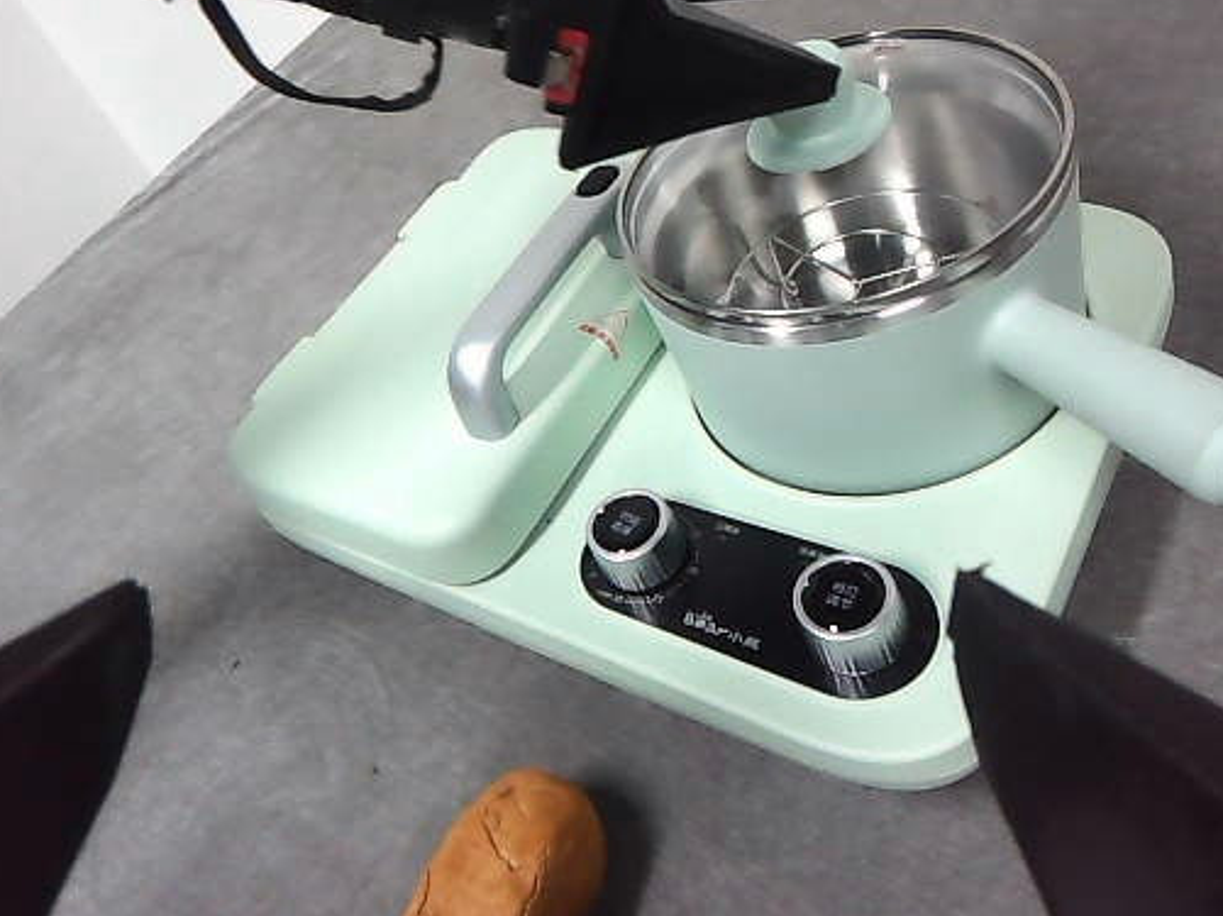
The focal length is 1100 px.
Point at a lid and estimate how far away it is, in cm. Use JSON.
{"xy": [750, 252], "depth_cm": 44.1}
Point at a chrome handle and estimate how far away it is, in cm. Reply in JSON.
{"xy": [477, 357], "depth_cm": 43.4}
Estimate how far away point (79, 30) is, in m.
1.43
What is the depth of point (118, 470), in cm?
69.2
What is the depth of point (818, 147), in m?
0.37
